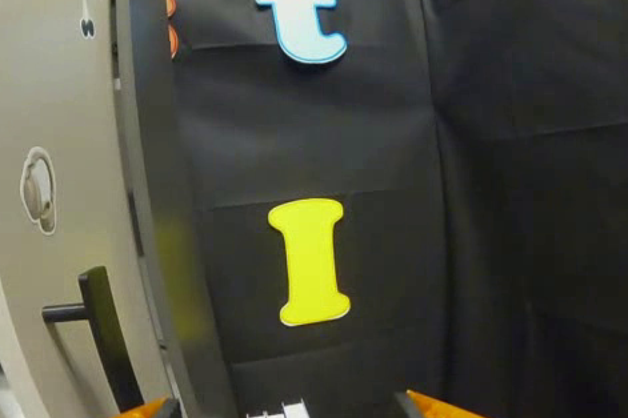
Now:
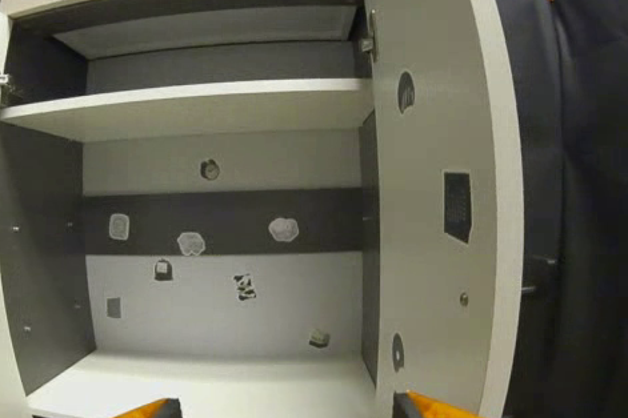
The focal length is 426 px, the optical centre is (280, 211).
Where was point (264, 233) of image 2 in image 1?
hidden
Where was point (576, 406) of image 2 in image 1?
[494, 396]
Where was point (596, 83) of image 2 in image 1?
[460, 38]
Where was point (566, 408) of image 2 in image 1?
[480, 388]
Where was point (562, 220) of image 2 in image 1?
[442, 189]
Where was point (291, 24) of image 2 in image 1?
hidden
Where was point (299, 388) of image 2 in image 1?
hidden
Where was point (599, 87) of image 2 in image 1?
[463, 42]
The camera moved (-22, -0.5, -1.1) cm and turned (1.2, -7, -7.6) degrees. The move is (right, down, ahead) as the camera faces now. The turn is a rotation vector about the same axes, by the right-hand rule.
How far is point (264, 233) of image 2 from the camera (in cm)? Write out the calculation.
Same point in image 1: hidden, so can't triangulate
Estimated depth ≈ 73.1 cm
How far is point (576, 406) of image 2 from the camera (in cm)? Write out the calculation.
Same point in image 1: (494, 396)
Lens distortion: too large to triangulate
Estimated depth ≈ 77.3 cm
